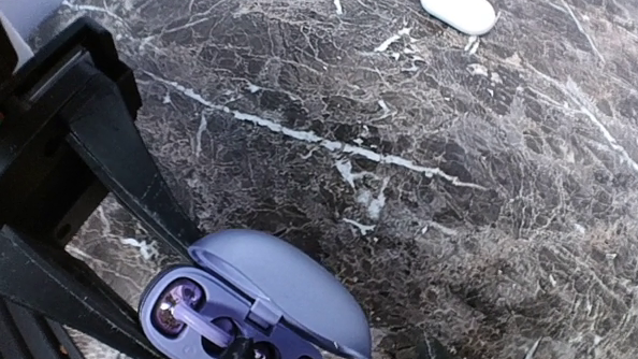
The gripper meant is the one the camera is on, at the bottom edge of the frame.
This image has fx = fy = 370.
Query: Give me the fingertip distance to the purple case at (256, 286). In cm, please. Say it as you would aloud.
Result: three centimetres
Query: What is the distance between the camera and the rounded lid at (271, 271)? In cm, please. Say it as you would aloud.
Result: nine centimetres
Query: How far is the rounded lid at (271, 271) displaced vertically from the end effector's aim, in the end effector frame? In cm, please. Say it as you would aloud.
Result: three centimetres up
